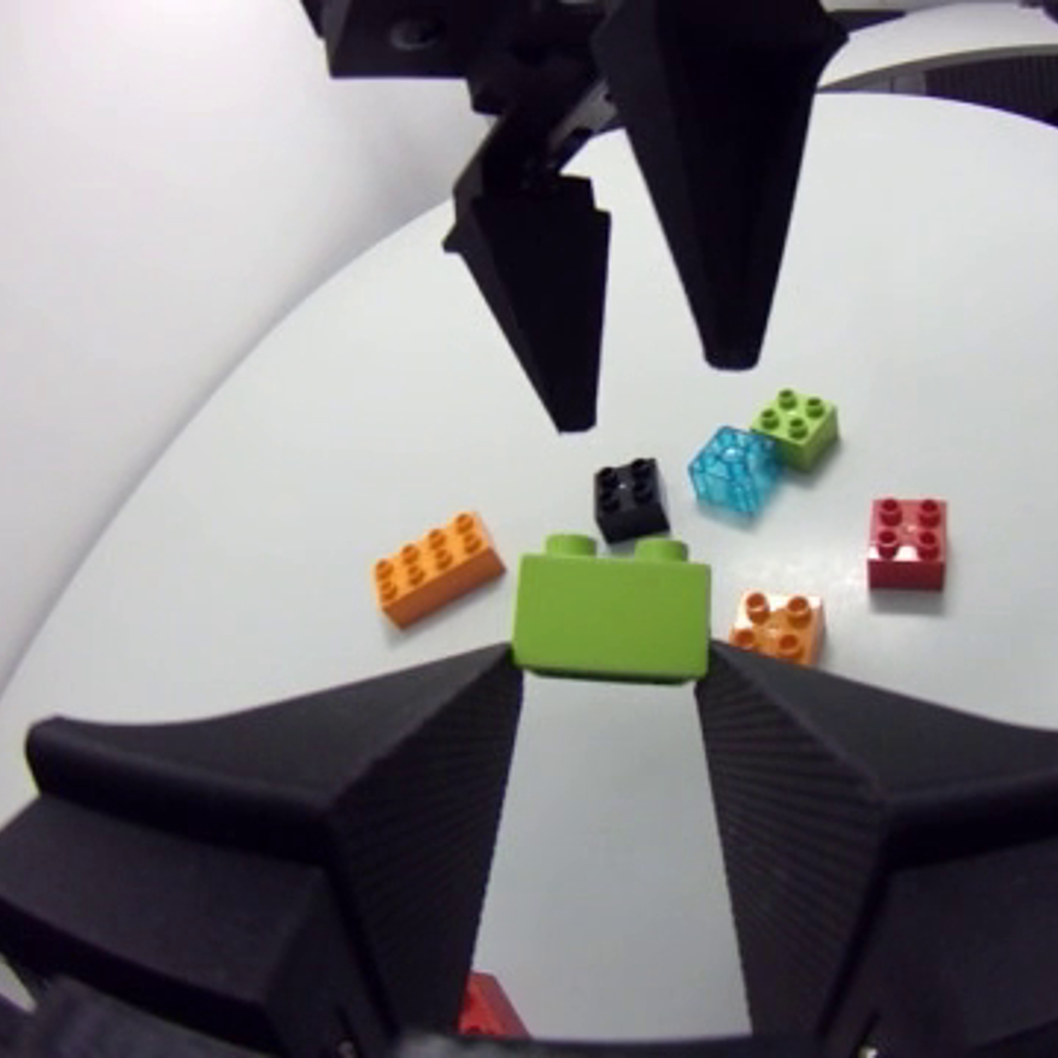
Q1. How wide do my fingers need to spread to hold the green brick in centimeters? A rough figure will do. Format: JSON
A1. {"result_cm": 2}

Q2. The green brick — real length in centimeters? A rough figure will do. Format: JSON
A2. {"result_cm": 3}

Q3. Camera-to-green brick range in centimeters? A rough figure will do. Format: JSON
A3. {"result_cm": 11}

